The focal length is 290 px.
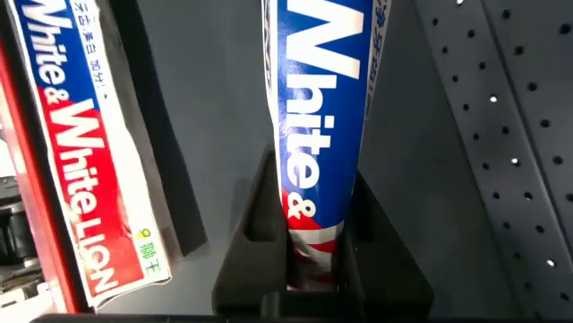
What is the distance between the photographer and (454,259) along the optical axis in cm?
23.5

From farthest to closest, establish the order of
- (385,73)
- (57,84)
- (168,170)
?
(385,73), (168,170), (57,84)

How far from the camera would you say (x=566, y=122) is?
181 millimetres

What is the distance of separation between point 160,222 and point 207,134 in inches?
2.77

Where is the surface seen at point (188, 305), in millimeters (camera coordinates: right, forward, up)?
(-62, 191, -95)

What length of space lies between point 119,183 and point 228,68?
110mm

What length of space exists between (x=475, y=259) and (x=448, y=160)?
8.6 centimetres

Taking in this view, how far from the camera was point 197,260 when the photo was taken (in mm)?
193

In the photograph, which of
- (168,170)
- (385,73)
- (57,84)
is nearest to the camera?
(57,84)

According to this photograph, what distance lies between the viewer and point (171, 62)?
20.2 cm

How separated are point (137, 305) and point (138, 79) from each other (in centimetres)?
14.6

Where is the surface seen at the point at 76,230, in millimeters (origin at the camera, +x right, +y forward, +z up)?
(-93, 131, -31)

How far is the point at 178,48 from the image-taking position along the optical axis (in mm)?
204

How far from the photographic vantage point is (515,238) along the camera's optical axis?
23.0 cm

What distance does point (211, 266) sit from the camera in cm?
19.6

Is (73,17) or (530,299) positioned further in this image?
(530,299)

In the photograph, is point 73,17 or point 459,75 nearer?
point 73,17

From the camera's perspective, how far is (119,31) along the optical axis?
19.8 cm

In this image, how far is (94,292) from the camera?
130 millimetres

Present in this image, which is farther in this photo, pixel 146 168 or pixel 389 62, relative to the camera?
pixel 389 62

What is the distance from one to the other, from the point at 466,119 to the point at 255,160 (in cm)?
17.7

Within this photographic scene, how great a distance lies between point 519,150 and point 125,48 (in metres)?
0.287

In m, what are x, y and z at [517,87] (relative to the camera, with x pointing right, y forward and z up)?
(0.163, 0.201, 0.051)
